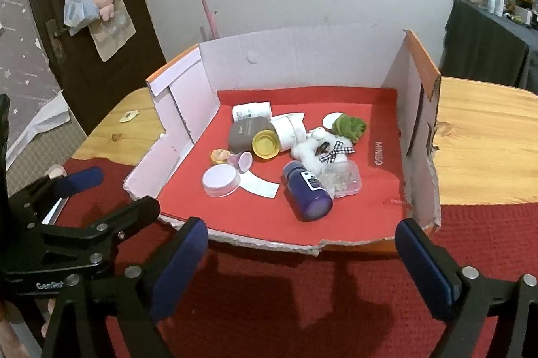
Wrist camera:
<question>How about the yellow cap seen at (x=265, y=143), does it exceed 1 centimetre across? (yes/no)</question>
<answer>yes</answer>
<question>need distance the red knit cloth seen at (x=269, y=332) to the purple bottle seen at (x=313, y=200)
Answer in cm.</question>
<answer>11.0</answer>
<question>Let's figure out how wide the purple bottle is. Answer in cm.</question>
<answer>2.5</answer>
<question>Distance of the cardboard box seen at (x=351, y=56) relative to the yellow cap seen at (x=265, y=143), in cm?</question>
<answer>14.5</answer>
